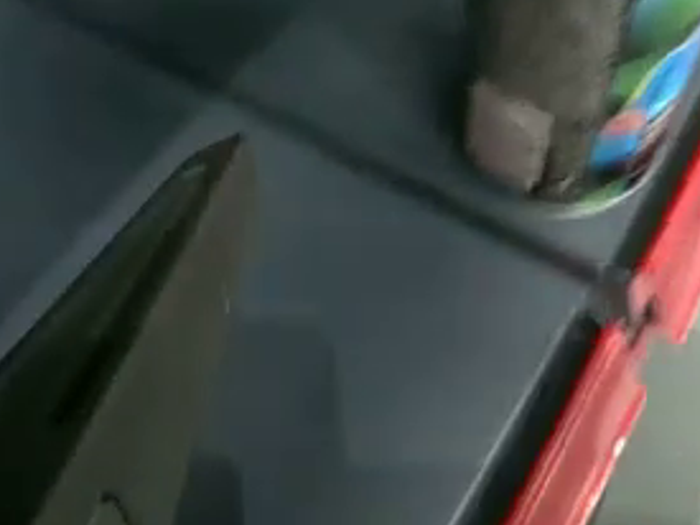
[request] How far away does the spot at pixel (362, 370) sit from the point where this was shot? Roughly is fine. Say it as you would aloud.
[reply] twenty-three centimetres
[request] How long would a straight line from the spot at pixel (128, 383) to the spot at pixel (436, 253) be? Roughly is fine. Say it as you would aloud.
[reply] seventeen centimetres
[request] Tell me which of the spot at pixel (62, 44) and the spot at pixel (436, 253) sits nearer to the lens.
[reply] the spot at pixel (436, 253)
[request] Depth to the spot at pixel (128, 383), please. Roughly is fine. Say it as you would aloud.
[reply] nine centimetres
